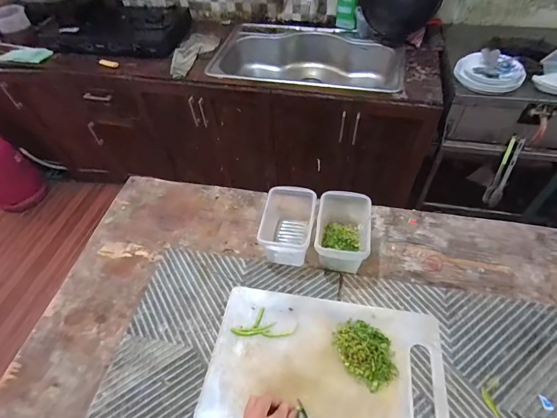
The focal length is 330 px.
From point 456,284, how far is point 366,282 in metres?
0.175

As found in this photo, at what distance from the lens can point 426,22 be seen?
1.368m

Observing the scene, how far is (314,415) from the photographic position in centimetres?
52.5

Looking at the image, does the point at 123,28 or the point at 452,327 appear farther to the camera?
the point at 123,28

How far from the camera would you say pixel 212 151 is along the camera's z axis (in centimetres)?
168.3

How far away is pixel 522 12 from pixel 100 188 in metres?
2.383

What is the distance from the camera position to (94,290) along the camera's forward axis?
70.3 cm

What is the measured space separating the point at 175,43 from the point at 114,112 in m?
0.519

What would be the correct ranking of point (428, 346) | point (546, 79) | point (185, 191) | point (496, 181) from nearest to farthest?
point (428, 346) → point (185, 191) → point (546, 79) → point (496, 181)

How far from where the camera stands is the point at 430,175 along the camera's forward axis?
1.500 meters

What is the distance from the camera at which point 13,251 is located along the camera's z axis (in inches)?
73.97

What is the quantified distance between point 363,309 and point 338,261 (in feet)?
0.344

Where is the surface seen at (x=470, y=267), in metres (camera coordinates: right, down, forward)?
(0.391, 0.120, 0.671)

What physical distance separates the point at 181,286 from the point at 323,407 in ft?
1.173

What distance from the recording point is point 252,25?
1736mm

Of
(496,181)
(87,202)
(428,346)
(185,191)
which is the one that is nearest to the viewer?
(428,346)

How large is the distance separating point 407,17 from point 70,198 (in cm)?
209.6

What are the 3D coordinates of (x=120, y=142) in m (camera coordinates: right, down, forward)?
(-0.902, -0.382, 1.882)

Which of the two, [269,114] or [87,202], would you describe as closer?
[269,114]

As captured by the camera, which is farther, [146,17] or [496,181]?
[146,17]

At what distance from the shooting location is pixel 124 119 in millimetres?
1802

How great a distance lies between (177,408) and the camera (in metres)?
0.554

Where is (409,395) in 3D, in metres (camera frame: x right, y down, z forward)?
(0.215, 0.306, 0.540)
